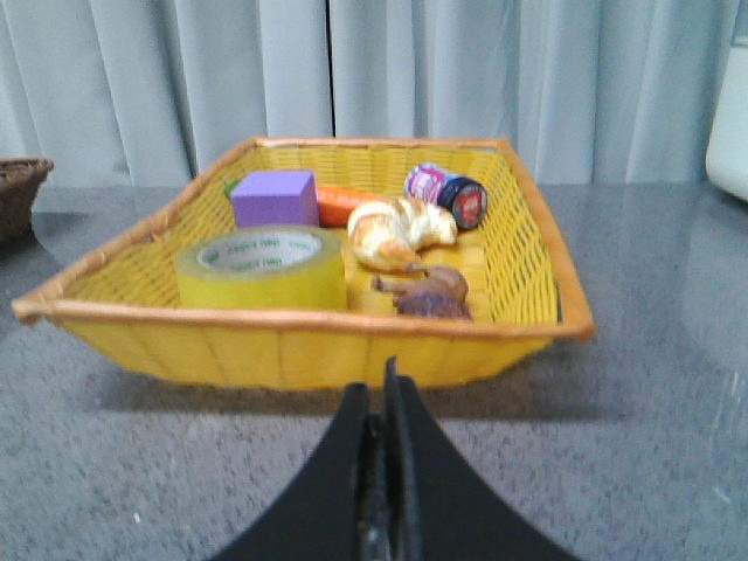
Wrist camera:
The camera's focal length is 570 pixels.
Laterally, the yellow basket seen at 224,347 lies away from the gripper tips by 3.1 in to the left.
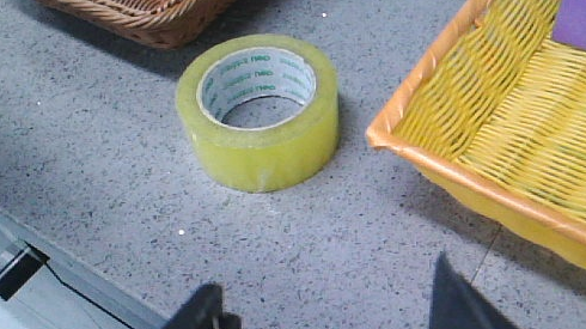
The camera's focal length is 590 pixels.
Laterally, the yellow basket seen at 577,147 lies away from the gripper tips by 6.6 in to the right.
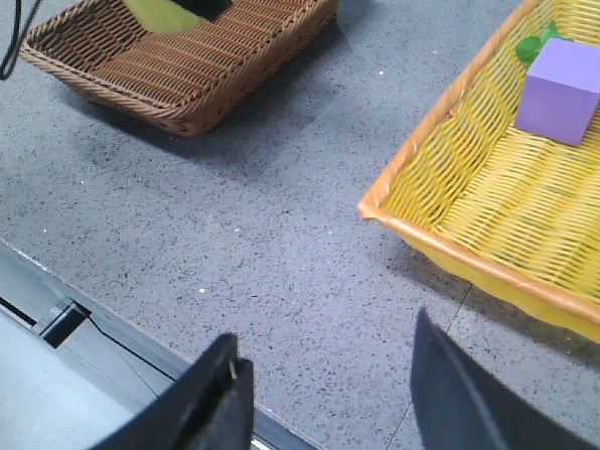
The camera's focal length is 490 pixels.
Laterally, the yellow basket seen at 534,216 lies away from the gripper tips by 6.6 in to the right.
